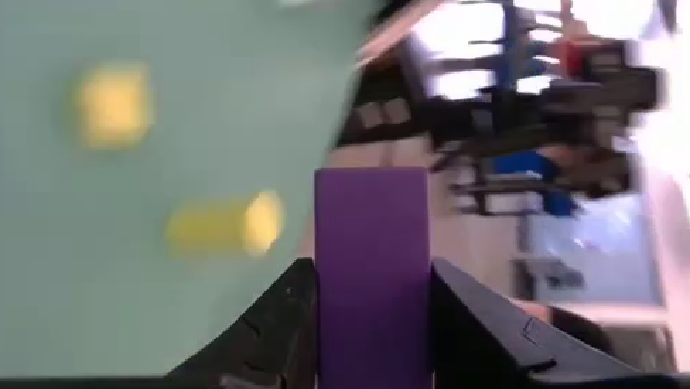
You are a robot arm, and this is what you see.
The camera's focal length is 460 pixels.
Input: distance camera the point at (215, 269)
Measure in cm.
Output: Around 28.7 cm.
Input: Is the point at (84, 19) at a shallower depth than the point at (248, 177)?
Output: Yep.
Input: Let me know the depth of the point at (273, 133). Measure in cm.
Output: Around 34.9 cm.
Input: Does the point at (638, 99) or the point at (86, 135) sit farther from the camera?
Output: The point at (638, 99).
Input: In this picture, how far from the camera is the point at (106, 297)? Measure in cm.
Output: Around 21.8 cm.
